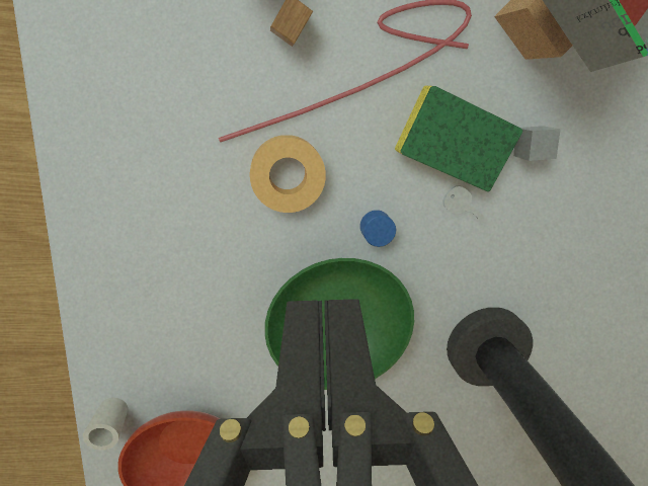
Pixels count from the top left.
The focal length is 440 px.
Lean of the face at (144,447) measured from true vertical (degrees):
53
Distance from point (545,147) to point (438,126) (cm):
10
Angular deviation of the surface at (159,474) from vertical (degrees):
52
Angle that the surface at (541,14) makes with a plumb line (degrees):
90
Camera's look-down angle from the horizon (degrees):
68
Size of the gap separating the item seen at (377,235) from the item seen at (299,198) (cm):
5
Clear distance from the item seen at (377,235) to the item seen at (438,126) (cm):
6
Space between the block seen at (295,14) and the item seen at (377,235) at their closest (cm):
16
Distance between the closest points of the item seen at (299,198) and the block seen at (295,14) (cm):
7
